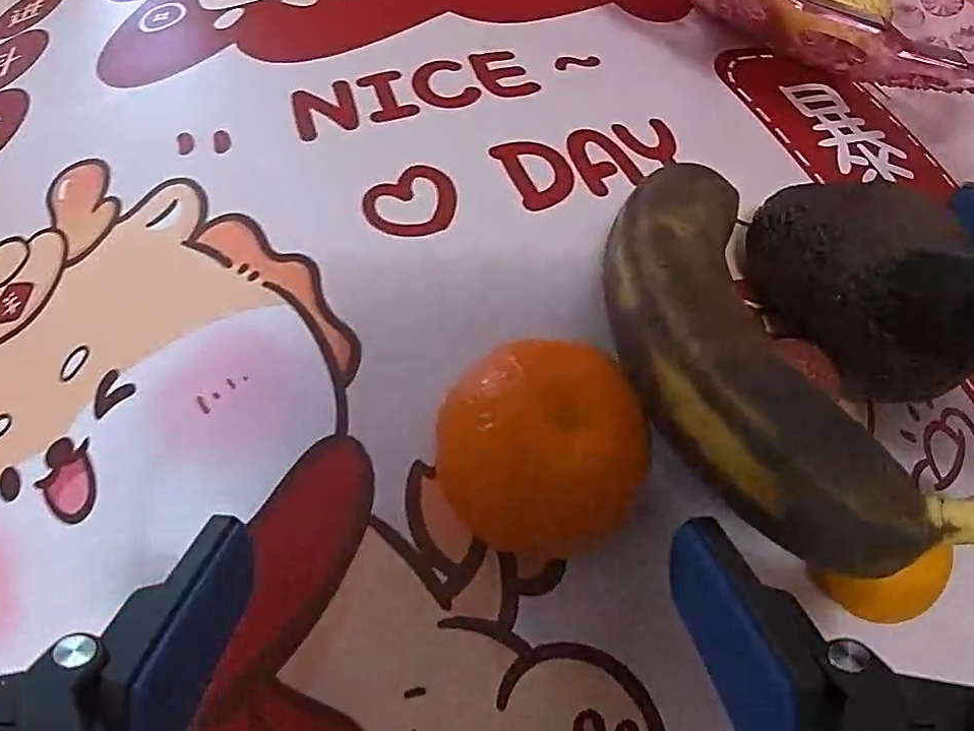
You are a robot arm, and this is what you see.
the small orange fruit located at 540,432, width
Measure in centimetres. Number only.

4.2

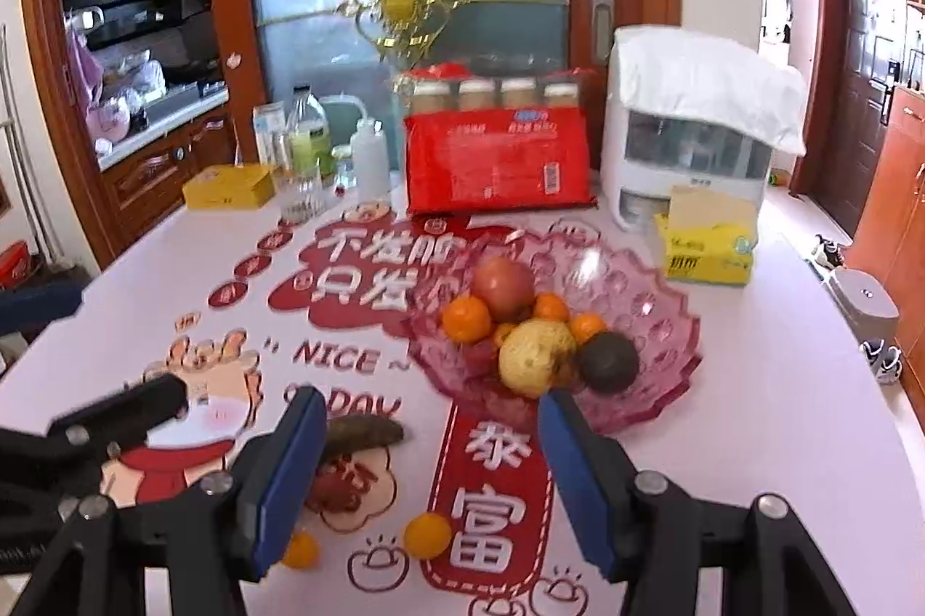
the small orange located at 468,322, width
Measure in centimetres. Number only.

4.5

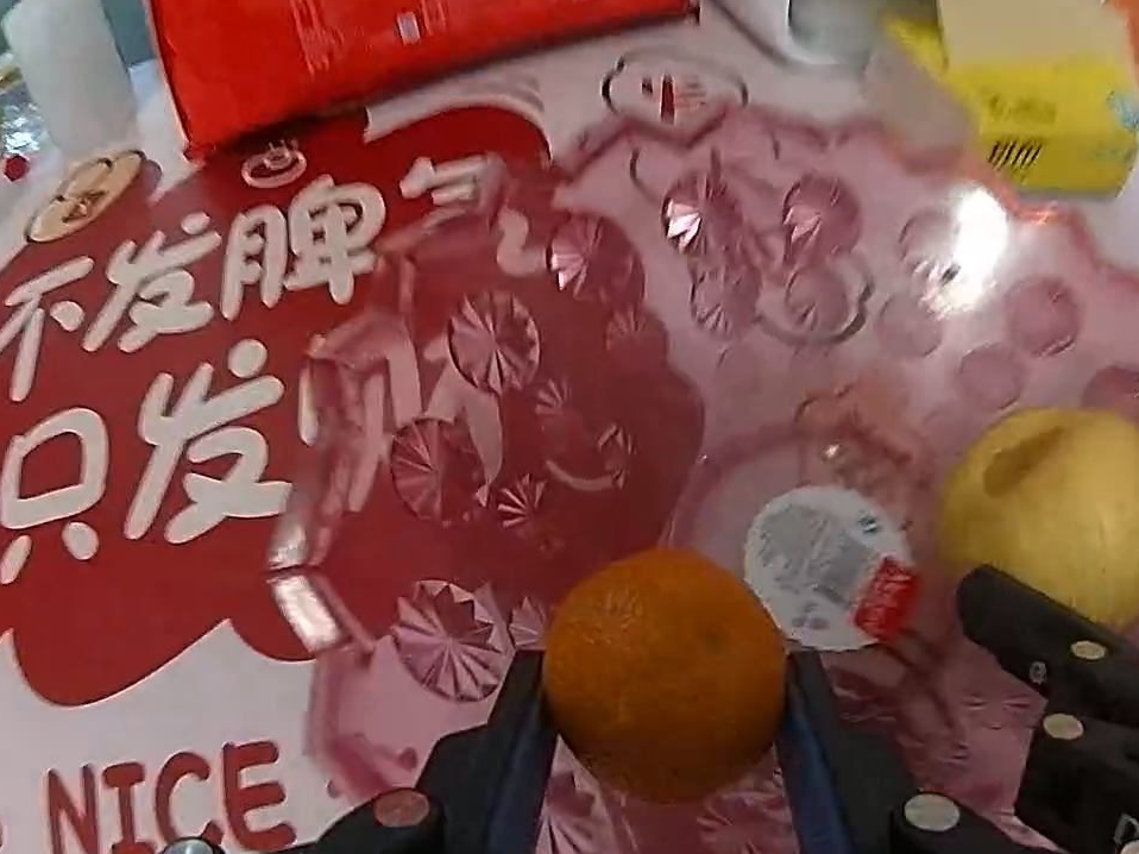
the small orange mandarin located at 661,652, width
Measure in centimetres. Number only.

3.6

